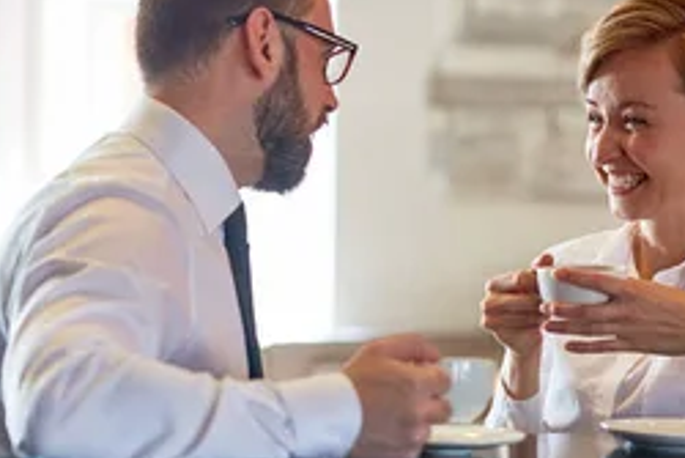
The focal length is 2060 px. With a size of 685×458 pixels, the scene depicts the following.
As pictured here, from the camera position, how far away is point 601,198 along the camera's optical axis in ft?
29.3

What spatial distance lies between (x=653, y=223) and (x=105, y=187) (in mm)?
1008

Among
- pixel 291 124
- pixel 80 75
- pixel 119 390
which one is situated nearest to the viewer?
pixel 119 390

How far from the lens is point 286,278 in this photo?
8538mm

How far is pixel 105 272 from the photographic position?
188cm

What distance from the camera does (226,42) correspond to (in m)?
2.20

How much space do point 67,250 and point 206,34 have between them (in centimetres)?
39

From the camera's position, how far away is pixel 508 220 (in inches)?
345

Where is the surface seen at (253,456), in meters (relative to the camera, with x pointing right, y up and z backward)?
(-0.08, -0.19, -1.76)

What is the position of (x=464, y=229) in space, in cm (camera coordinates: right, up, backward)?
(51, 0, -867)

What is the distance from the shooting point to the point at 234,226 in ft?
7.05

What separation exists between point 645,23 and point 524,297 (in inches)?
21.1

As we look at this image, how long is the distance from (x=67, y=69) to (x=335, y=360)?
1.61 m

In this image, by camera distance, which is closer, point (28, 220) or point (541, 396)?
point (28, 220)

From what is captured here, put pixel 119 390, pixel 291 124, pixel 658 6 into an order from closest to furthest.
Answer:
1. pixel 119 390
2. pixel 291 124
3. pixel 658 6

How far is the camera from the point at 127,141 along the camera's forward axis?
2.11 metres

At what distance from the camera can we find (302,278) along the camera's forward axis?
849cm

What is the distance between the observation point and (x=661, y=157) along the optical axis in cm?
269

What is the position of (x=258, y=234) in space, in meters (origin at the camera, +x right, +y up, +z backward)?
(-0.35, -0.02, -8.56)

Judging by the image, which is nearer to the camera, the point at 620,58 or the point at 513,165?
the point at 620,58

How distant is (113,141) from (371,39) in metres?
6.37

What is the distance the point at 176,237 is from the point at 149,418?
305mm

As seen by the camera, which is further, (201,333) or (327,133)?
(327,133)
